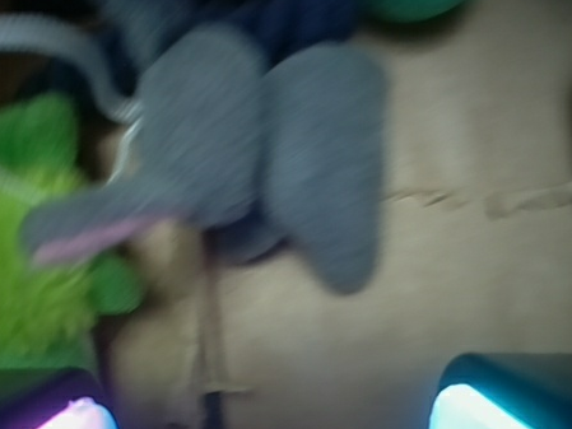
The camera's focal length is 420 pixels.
Prompt: What's the range from the camera to the surface at 21,3? In centimetres, please.
Response: 13.6 centimeters

Prompt: Give me the depth of the surface at 222,335. In centimetres, please.
Response: 12.5 centimeters

Prompt: What is the depth value of the surface at 246,237? In centimetres, please.
Response: 12.6 centimeters

Prompt: camera to the surface at 71,8 distance pls
In centimetres, please.
Response: 13.6 centimeters

